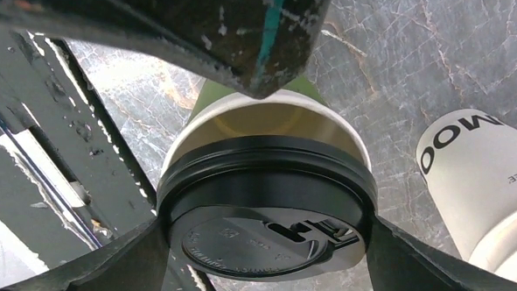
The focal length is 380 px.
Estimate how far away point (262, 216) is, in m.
0.123
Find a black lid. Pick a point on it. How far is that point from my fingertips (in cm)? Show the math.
Where the fingertips would meet: at (266, 223), depth ≈ 15.0 cm
Black lid: at (268, 197), depth ≈ 11.9 cm
Ahead = object depth − fingertip depth = 11.9 − 15.0 = -3.1 cm
Right of the fingertips ≈ 0.1 cm
Down from the fingertips ≈ -1.2 cm
Total distance = √(ahead² + right² + down²) = √((-3.1)² + 0.1² + (-1.2)²) = 3.3 cm
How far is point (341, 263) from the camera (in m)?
0.155
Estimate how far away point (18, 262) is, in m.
0.322
